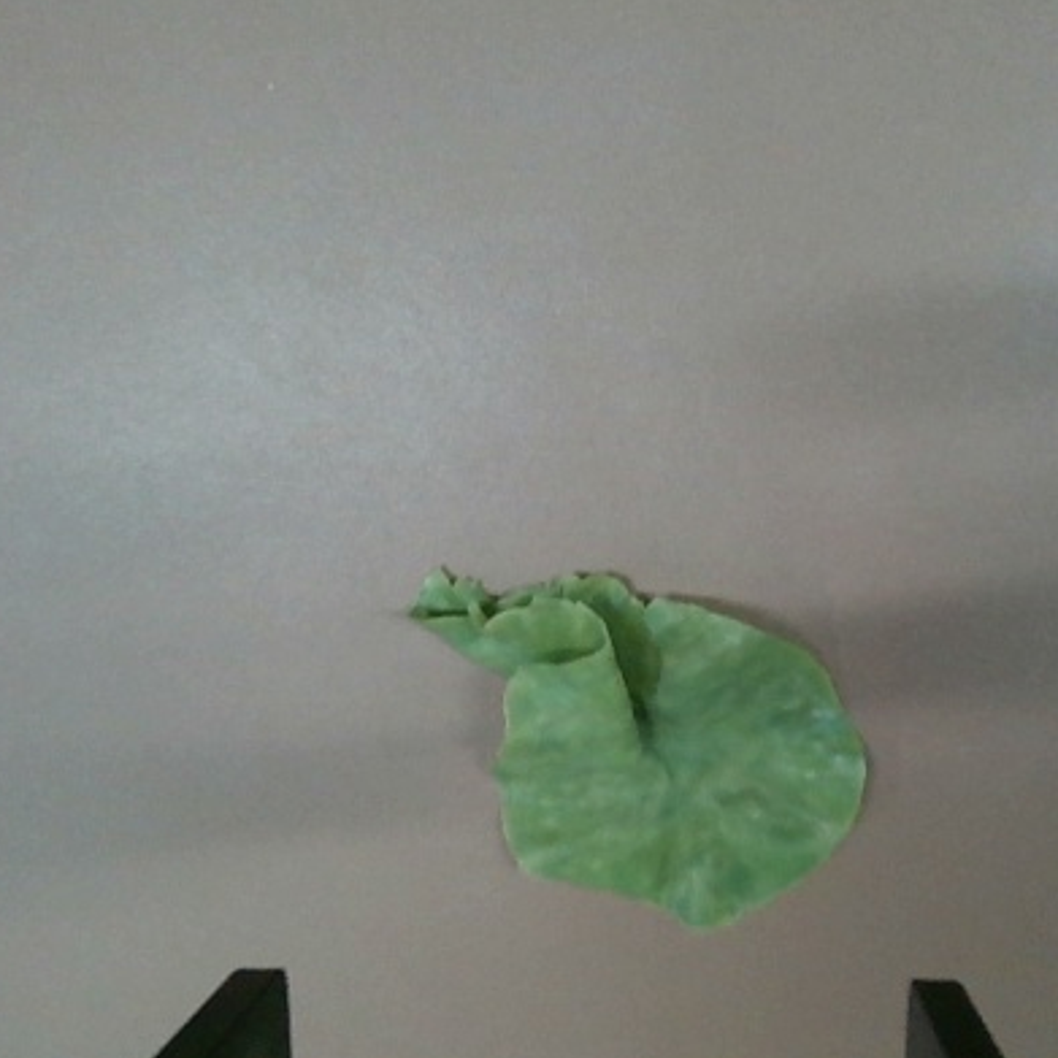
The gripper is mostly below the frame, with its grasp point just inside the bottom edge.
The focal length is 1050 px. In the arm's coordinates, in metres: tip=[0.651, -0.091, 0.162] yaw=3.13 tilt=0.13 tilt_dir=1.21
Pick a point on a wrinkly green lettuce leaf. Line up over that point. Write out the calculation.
Wrinkly green lettuce leaf: pixel (677, 769)
Going straight down, the gripper lands at: (655, 727)
Offset right in the image ≈ 0.007 m
Offset up in the image ≈ -0.015 m
Image right, in the arm's axes = (cos(yaw), sin(yaw)) = (cos(3.13), sin(3.13)) = (-1.000, 0.012)
Image up, in the arm's axes = (-sin(yaw), cos(yaw)) = (-0.012, -1.000)
Move = offset right × image right + offset up × image up = 0.007 × (-1.000, 0.012) + (-0.015) × (-0.012, -1.000) = (-0.007, 0.015) m
Goal = tip + move = (0.651, -0.091) + (-0.007, 0.015) = (0.644, -0.076) m
Length of the move = √((-0.007)² + 0.015²) = 0.017 m
Lined up before the move (within 0.02 m)? 0.017 < 0.02, so yes
